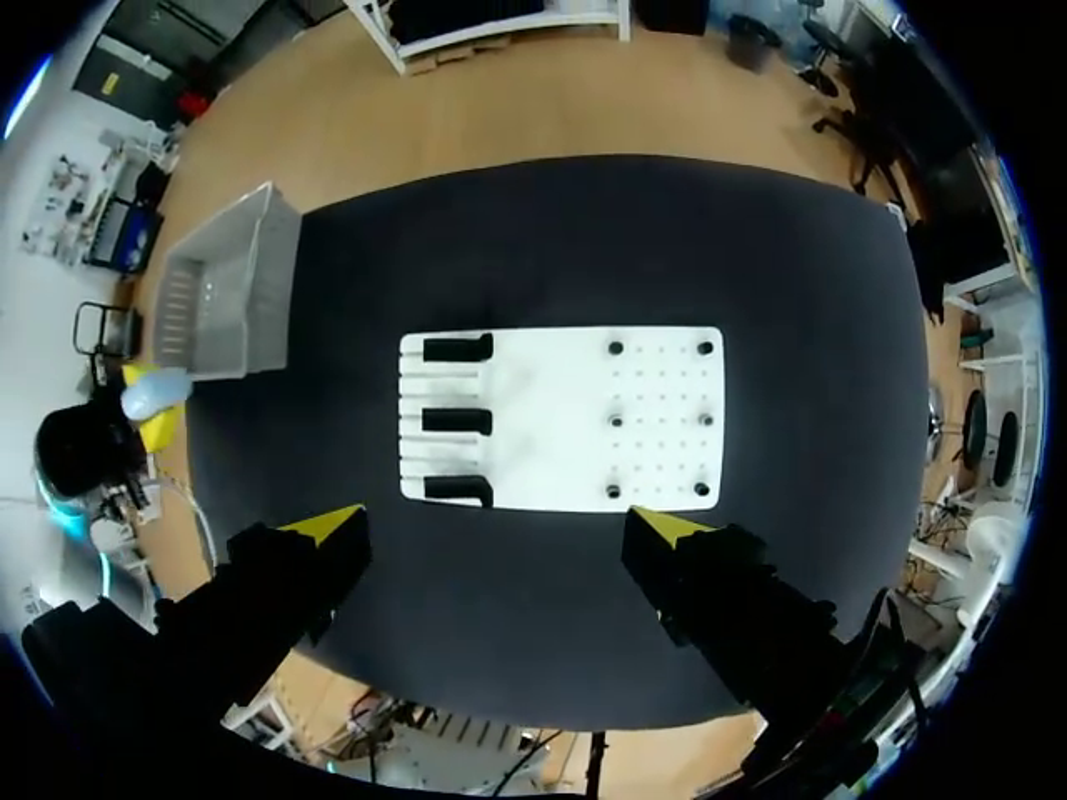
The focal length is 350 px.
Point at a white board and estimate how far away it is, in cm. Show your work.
Position in the image: (569, 427)
Edge pixels: (561, 327), (561, 510)
Size in pixels = 510 - 327 = 183 px
Physical size ≈ 15.9 cm
Depth = focal length × physical size / size in pixels = 350 × 15.9 / 183 = 30.4 cm
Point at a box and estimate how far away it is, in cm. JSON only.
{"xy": [225, 302], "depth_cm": 41.7}
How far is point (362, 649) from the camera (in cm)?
34.8
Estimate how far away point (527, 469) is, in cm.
30.1
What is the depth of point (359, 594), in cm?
34.6
